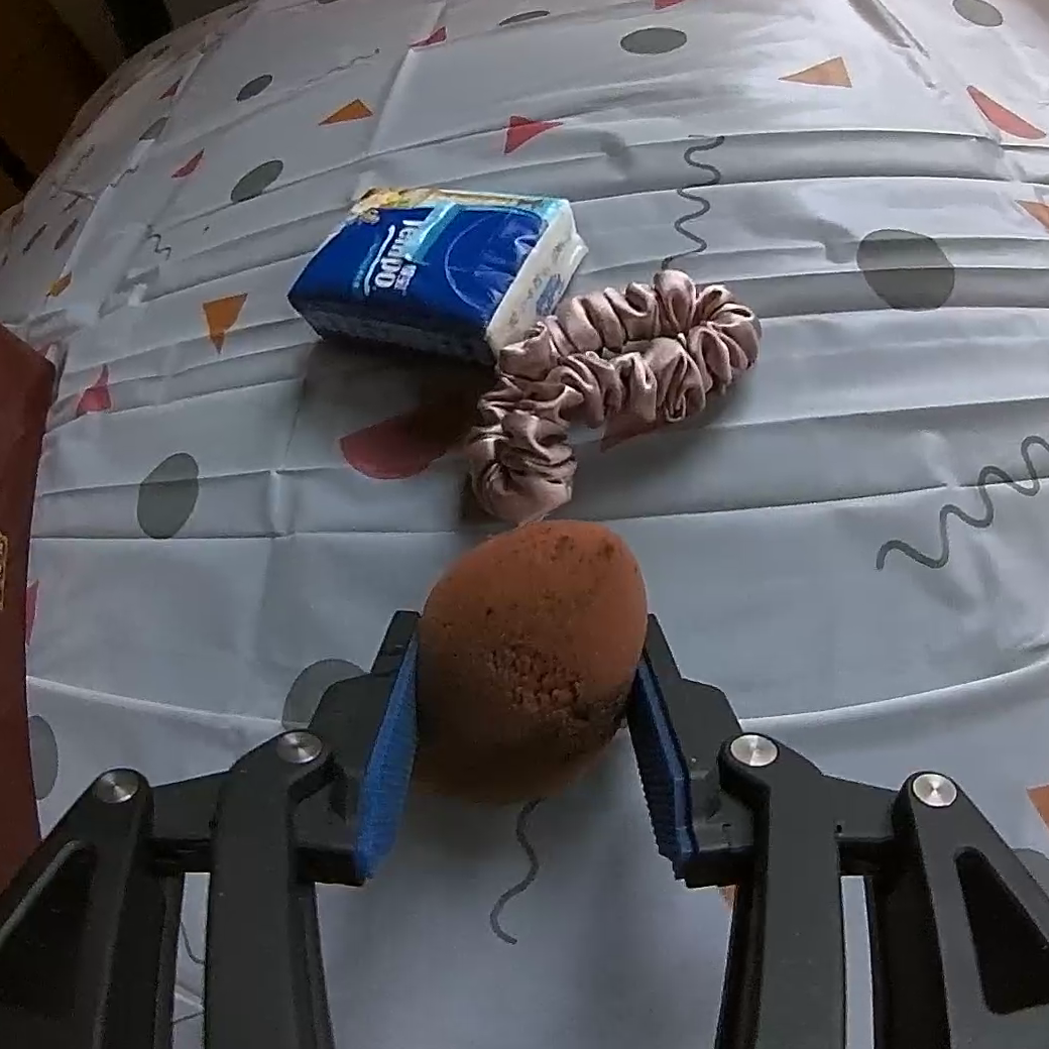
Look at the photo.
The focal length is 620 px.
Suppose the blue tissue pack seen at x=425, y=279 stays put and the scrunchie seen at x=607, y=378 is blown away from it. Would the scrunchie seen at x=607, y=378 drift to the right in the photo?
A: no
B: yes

B

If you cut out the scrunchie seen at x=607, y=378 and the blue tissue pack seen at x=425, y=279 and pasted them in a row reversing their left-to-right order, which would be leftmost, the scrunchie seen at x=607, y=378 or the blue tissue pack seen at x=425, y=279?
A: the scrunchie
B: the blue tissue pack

A

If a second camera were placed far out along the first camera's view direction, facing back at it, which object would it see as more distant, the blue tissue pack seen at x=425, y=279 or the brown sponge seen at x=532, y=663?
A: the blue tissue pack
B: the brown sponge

B

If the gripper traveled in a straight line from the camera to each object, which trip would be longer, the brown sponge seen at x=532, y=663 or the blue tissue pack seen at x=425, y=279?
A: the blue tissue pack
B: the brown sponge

A

